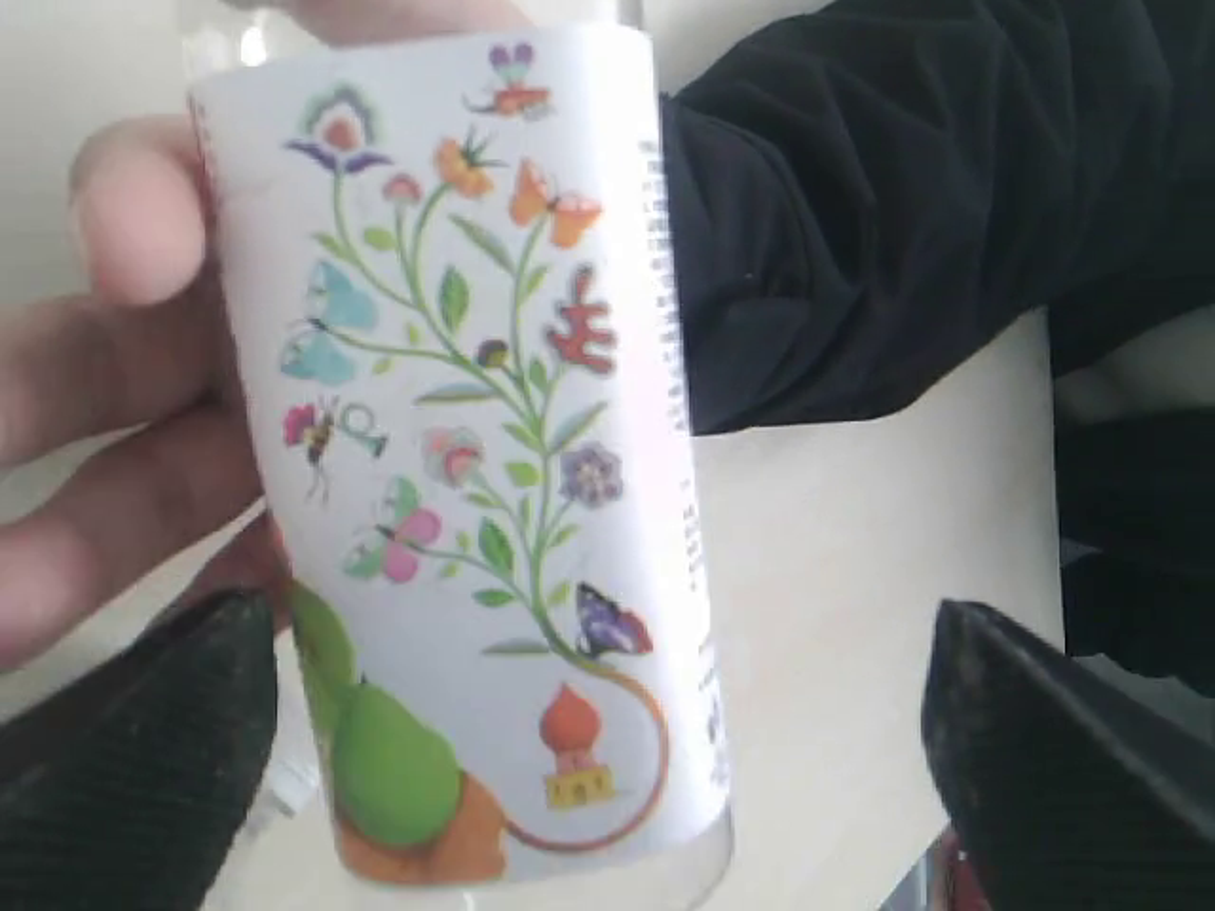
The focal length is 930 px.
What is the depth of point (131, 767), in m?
0.087
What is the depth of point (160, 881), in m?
0.093
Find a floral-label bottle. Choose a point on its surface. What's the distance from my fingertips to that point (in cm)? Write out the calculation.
Where the fingertips would meet: pixel (617, 661), depth ≈ 12.0 cm
Floral-label bottle: pixel (496, 437), depth ≈ 10.9 cm
Forward = object depth - fingertip depth = 10.9 - 12.0 = -1.1 cm
Right of the fingertips ≈ -1.4 cm
Down from the fingertips ≈ -2.9 cm
Straight-line distance = √(forward² + right² + down²) = √((-1.1)² + (-1.4)² + (-2.9)²) = 3.4 cm
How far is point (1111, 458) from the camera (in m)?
0.632
